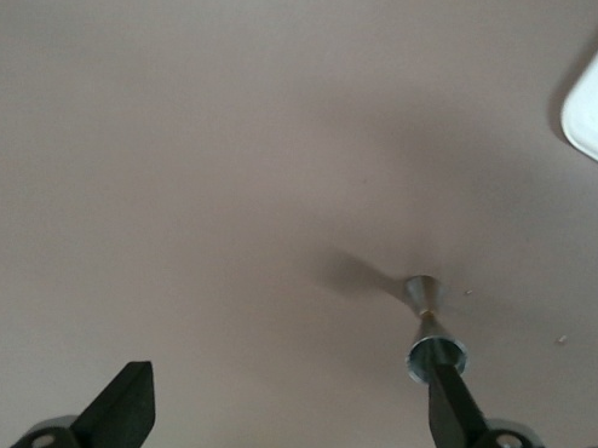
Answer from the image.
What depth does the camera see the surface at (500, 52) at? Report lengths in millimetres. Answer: 391 mm
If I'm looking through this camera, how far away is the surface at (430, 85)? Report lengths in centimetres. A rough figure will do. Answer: 41 cm
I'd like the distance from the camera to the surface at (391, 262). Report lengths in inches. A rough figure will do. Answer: 19 in
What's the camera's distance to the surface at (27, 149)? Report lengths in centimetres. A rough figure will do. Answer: 47 cm
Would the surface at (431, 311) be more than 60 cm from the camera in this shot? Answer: No
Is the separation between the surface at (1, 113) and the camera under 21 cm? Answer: No
